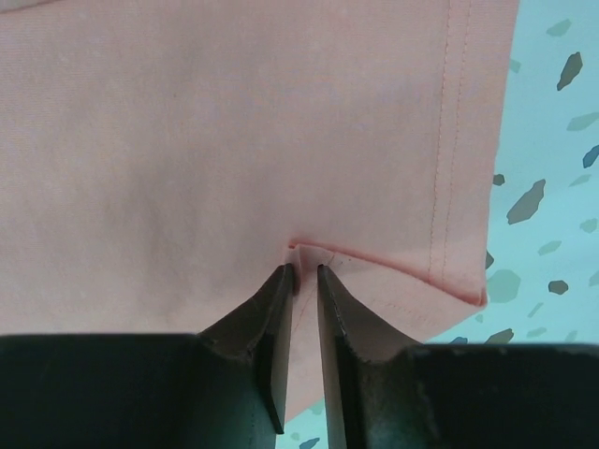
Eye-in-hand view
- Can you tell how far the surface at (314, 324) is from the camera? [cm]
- 17.6 centimeters from the camera.
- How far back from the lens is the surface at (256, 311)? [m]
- Somewhere near 0.095 meters.
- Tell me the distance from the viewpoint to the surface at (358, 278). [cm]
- Somewhere near 16.7 centimeters.
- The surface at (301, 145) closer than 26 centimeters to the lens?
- Yep
